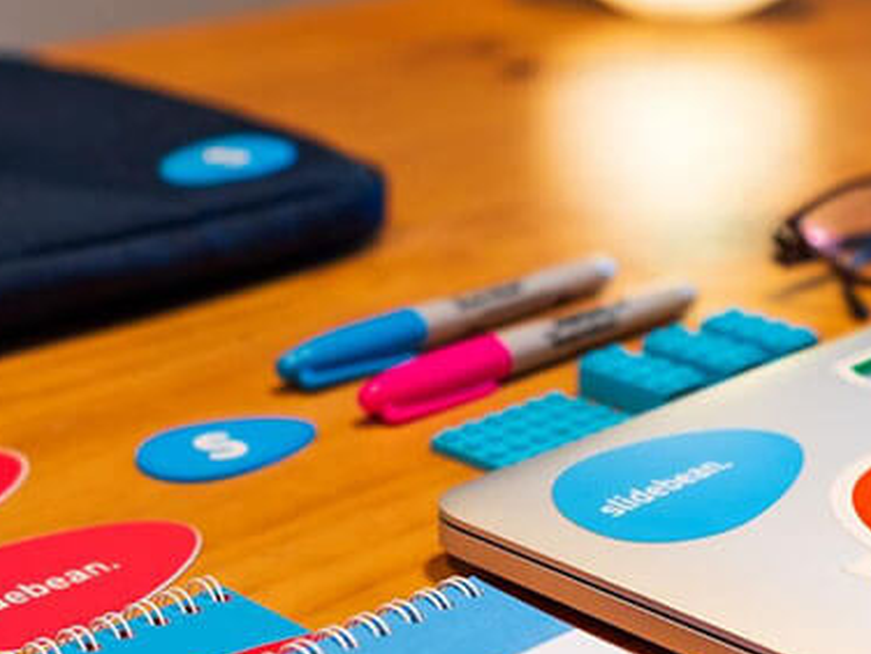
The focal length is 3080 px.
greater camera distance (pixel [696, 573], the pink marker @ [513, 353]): the pink marker @ [513, 353]
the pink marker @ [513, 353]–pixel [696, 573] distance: 199 mm
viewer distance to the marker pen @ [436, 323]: 1070 mm
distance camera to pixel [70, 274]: 1087 mm
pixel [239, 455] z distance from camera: 990 mm
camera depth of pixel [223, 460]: 986 mm
